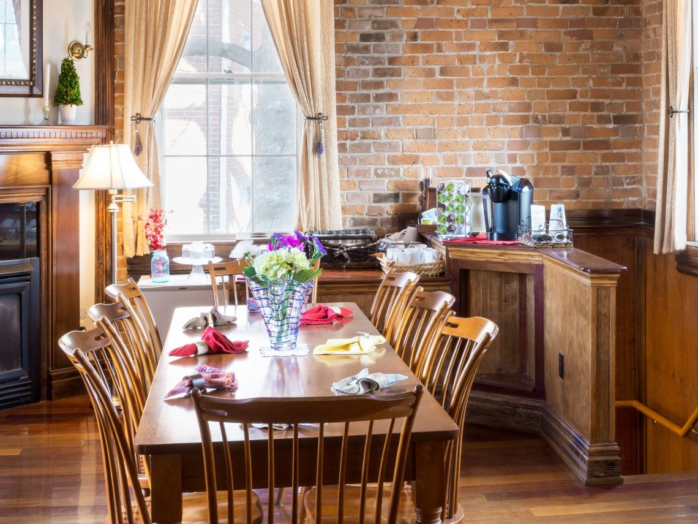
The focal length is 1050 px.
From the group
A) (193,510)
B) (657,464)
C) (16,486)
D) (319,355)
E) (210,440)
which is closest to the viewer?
(210,440)

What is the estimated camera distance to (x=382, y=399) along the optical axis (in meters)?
2.34

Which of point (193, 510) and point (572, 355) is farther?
point (572, 355)

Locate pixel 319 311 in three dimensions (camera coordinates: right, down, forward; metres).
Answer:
(-0.12, 0.20, 4.42)

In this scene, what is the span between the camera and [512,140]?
267 inches

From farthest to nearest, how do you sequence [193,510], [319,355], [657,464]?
[657,464]
[319,355]
[193,510]

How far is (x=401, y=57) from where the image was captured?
22.0 feet

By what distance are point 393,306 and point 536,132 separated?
275 cm

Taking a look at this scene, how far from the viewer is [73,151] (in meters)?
6.33

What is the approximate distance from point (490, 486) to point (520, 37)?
10.7ft

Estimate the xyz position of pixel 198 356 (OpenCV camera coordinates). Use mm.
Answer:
(-523, 327, 3686)

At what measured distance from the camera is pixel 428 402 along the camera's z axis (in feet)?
9.59

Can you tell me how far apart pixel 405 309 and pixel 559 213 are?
5.13 ft

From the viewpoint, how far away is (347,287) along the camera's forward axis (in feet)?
19.8

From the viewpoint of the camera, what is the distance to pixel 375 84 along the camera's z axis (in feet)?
22.1

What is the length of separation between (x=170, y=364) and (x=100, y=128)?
314 cm

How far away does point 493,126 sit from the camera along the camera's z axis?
6758 millimetres

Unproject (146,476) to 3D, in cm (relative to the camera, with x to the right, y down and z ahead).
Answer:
(-65, 69, 343)

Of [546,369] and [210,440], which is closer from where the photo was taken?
[210,440]

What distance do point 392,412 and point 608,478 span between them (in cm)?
250

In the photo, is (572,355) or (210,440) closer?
(210,440)

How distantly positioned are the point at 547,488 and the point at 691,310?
2.03 metres

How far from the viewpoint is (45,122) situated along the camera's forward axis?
6.25m
